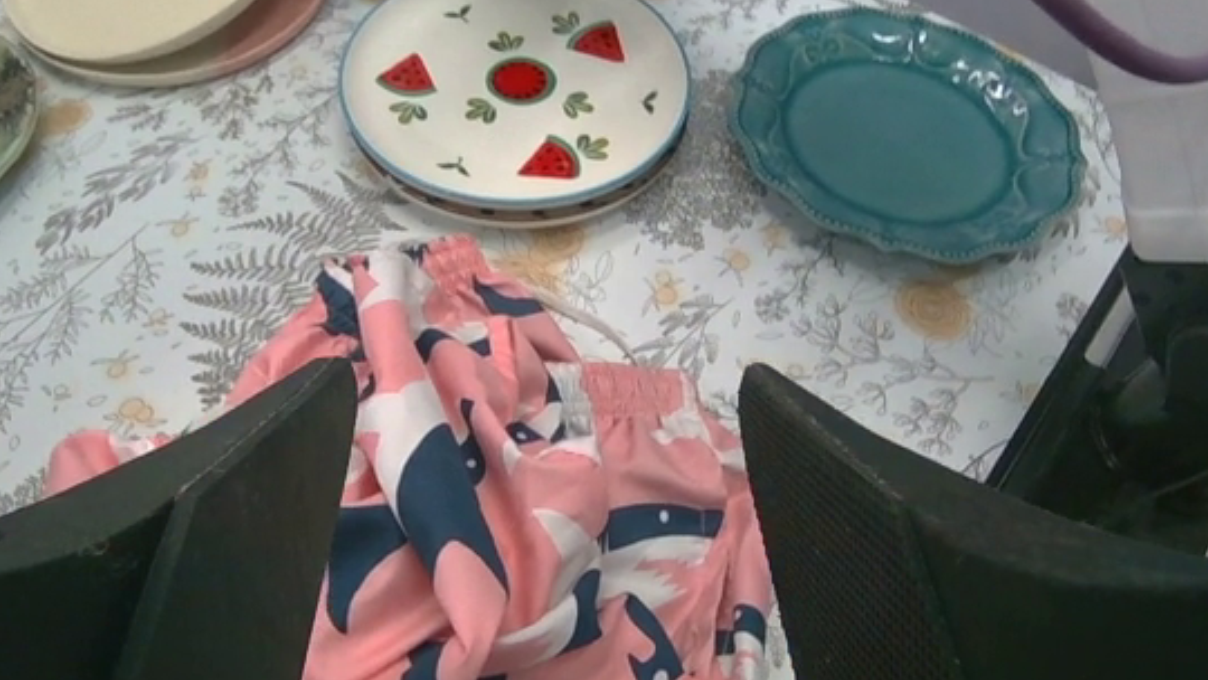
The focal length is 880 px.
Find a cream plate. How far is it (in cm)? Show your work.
Pixel: (508, 83)
Edges: (343, 86), (687, 86)
Size in the image = 687 - 343 = 344 px
Real size ~ 20.1 cm
Depth = focal length * real size / size in the image = 880 * 20.1 / 344 = 51.4 cm
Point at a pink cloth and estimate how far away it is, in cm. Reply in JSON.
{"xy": [538, 631], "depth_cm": 27.3}
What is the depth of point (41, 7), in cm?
56.2
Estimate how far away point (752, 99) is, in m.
0.522
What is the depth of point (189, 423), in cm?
41.1
